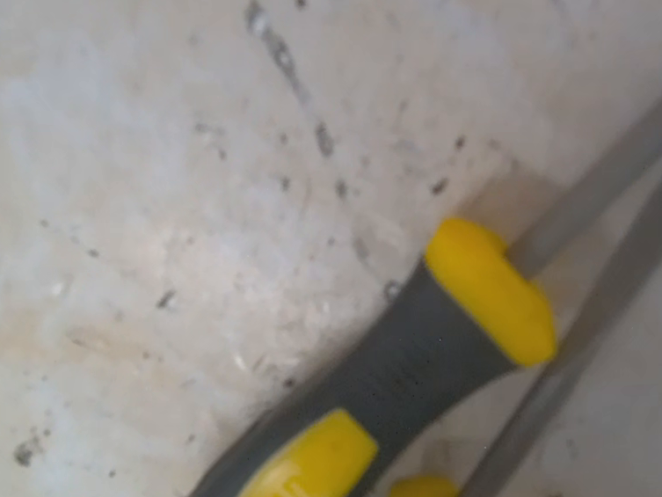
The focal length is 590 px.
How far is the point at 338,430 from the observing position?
0.218ft

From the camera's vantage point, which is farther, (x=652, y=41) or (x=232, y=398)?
(x=232, y=398)

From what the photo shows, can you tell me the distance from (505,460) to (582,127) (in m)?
0.037

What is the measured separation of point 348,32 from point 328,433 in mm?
41

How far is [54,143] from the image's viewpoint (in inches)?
3.03

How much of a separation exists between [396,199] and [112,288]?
0.133 feet

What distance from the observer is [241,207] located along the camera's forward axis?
72mm

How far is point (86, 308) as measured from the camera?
0.274 ft

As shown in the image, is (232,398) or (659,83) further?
(232,398)

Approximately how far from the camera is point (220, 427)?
8.3 centimetres

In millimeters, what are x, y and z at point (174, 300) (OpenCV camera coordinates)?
(-20, 7, 79)

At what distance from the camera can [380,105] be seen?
0.064 m

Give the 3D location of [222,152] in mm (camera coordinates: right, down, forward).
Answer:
(-12, -10, 71)

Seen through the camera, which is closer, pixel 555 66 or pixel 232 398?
pixel 555 66

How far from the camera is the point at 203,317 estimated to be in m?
0.079

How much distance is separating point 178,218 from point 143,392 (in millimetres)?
26

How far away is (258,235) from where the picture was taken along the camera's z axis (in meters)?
0.073

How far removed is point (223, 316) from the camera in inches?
3.06

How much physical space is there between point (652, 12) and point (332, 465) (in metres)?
0.054

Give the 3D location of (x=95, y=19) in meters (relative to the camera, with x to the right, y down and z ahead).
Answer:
(-0.026, -0.023, 0.070)

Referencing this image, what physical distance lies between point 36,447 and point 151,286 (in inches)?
1.48
